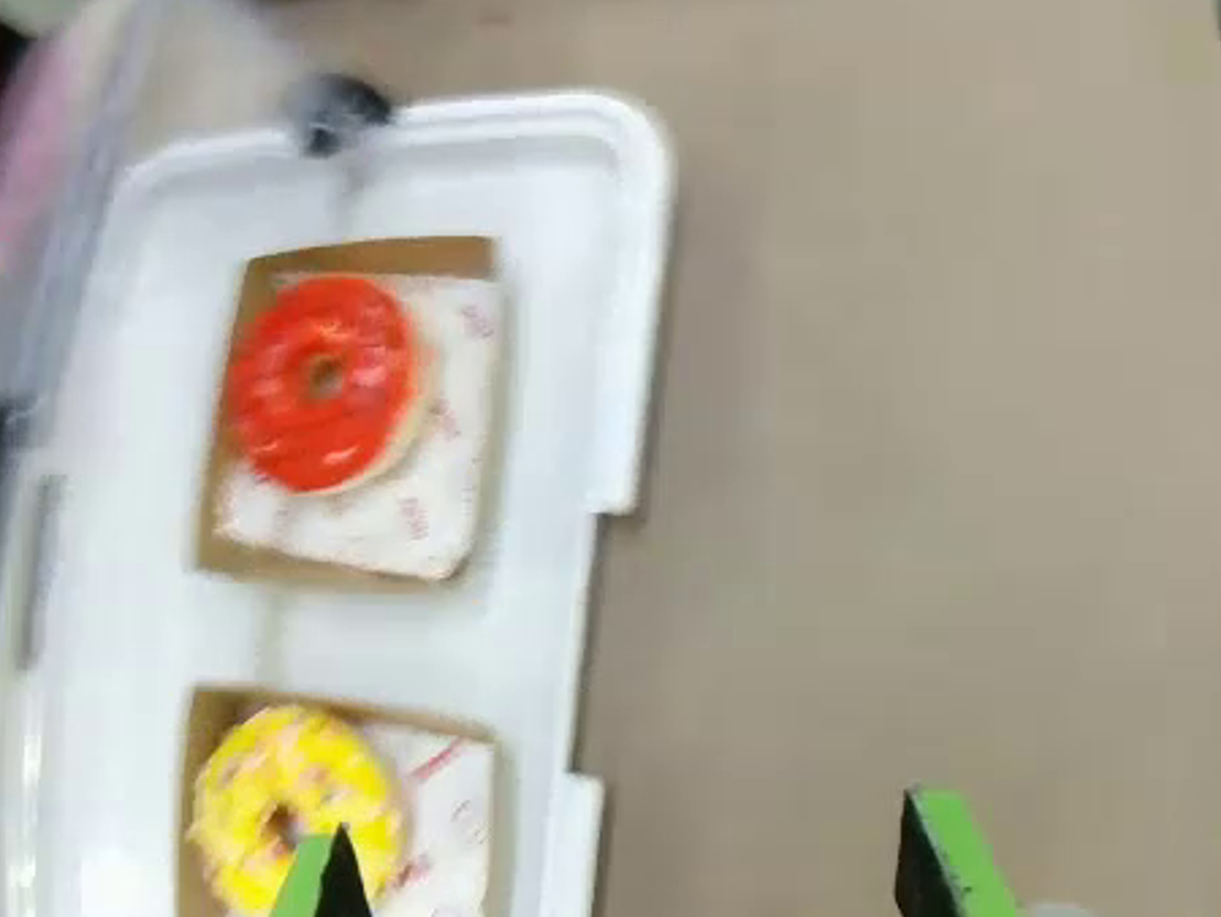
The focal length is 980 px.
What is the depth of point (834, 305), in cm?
37.9
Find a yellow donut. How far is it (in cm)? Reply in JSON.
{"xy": [291, 774], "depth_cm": 36.5}
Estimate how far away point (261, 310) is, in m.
0.416
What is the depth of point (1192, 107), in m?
0.350
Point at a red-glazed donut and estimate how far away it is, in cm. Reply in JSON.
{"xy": [321, 375], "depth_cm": 40.0}
